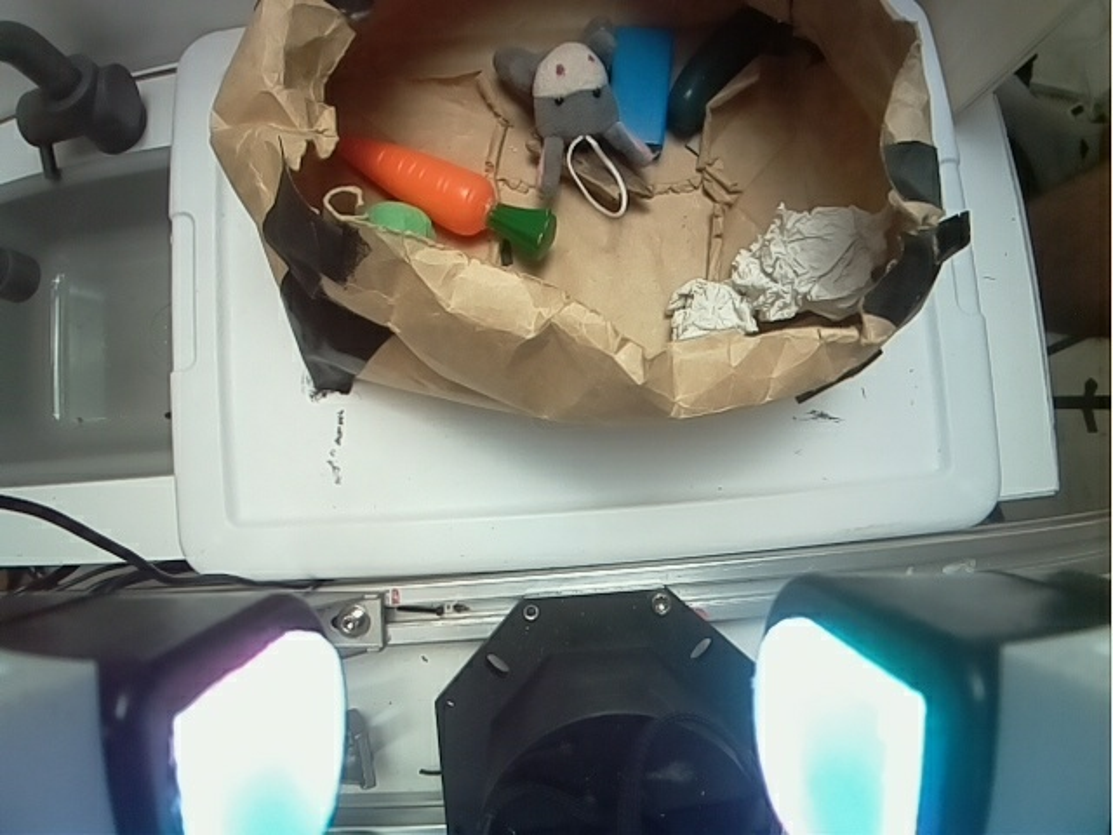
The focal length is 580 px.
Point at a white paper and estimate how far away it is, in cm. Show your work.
Pixel: (708, 310)
Endpoints: (668, 311), (748, 303)
Span in the image = sqrt((748 - 668)^2 + (311 - 303)^2) = 80 px
True span ≈ 3.8 cm
Distance from the camera = focal length * true span / span in the image = 580 * 3.8 / 80 = 27.6 cm
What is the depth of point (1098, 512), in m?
0.286
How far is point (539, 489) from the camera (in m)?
0.285
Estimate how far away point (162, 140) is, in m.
0.297
